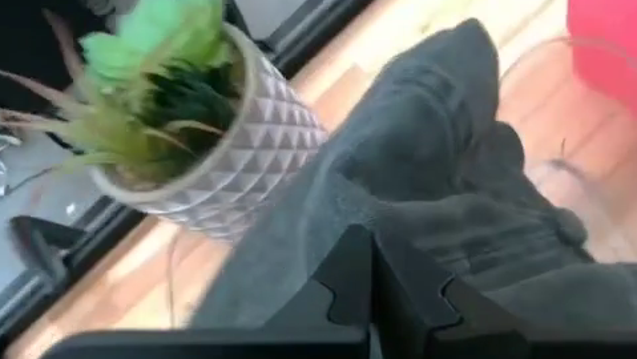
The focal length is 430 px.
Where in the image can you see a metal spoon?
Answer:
I don't see a metal spoon.
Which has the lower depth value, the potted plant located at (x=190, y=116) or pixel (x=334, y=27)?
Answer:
Of the potted plant located at (x=190, y=116) and pixel (x=334, y=27), the one in front from the camera's view is the potted plant located at (x=190, y=116).
